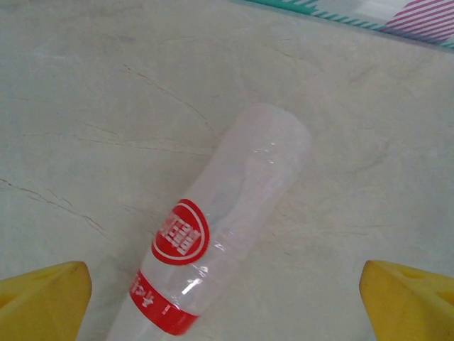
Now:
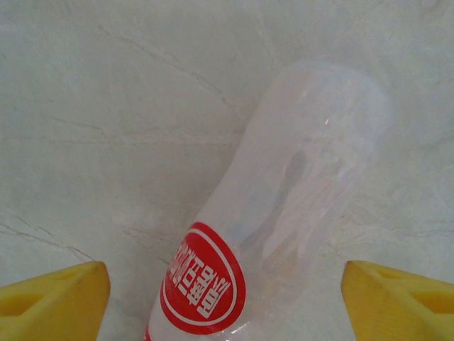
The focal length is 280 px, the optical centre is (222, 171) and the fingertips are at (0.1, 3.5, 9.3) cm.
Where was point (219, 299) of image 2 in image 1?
[192, 243]
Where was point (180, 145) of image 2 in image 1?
[172, 152]
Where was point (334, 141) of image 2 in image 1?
[275, 156]
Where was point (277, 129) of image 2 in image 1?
[239, 145]
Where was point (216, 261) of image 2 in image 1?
[192, 220]
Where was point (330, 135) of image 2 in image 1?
[273, 152]
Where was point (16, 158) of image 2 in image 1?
[53, 147]
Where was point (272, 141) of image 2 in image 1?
[235, 152]
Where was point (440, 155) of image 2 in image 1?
[358, 179]
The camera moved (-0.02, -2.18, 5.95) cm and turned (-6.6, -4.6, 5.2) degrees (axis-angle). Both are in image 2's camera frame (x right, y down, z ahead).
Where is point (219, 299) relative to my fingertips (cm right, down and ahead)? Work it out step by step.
Match in image 1: (192, 243)
Lens distortion: small
Corrected for the turn = (192, 243) rotated by (6.6, 4.6, -5.2) degrees = (220, 211)
Shift in y = 211 - 299 = -88 px
Pixels from centre = 211 - 171 = 40 px
Depth = (focal length * move down - pixels from centre * move ahead) / shift = (280 * (-2.18) - 40 * 5.95) / (-88) = (-610.4 - 238) / (-88) = -848.4 / (-88) = 9.6 cm
Right of the camera = (x - centre x) * depth / focal length = (219 - 222) * 9.6 / 280 = -0.1 cm
Down from the camera = (y - centre y) * depth / focal length = (299 - 171) * 9.6 / 280 = 4.4 cm
From the fingertips = (right, down, depth) - fingertips = (-0.1, 4.4, 9.6) - (0.1, 3.5, 9.3) = (-0.2, 0.9, 0.3) cm
Between the fingers? yes
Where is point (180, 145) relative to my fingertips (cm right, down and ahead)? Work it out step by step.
Match in image 1: (172, 152)
Lens distortion: small
Corrected for the turn = (172, 152) rotated by (6.6, 4.6, -5.2) degrees = (191, 123)
Shift in y = 123 - 145 = -22 px
Pixels from centre = 123 - 171 = -48 px
Depth = (focal length * move down - pixels from centre * move ahead) / shift = (280 * (-2.18) - (-48) * 5.95) / (-22) = (-610.4 - (-285.6)) / (-22) = -324.8 / (-22) = 14.8 cm
Right of the camera = (x - centre x) * depth / focal length = (180 - 222) * 14.8 / 280 = -2.2 cm
Down from the camera = (y - centre y) * depth / focal length = (145 - 171) * 14.8 / 280 = -1.4 cm
From the fingertips = (right, down, depth) - fingertips = (-2.2, -1.4, 14.8) - (0.1, 3.5, 9.3) = (-2.3, -4.9, 5.5) cm
Between the fingers? no
